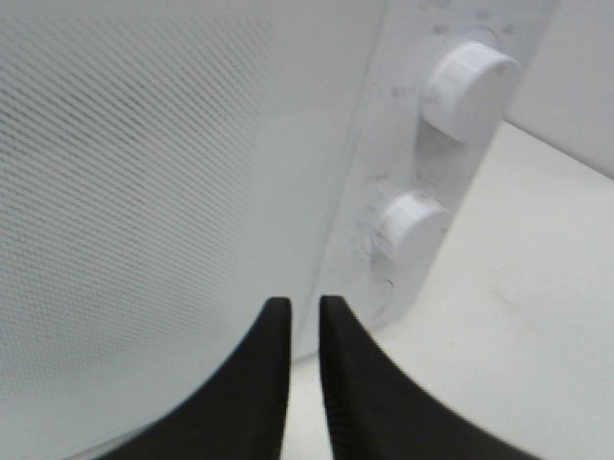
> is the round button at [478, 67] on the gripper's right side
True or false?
True
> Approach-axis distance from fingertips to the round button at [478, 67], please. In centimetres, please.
8.3 cm
